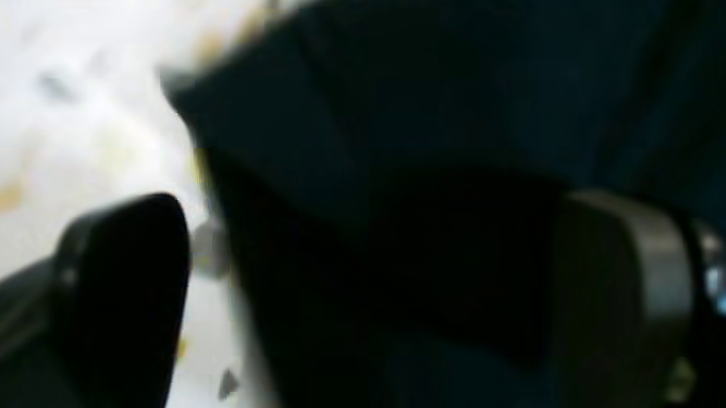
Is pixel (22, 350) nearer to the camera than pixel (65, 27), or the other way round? pixel (22, 350)
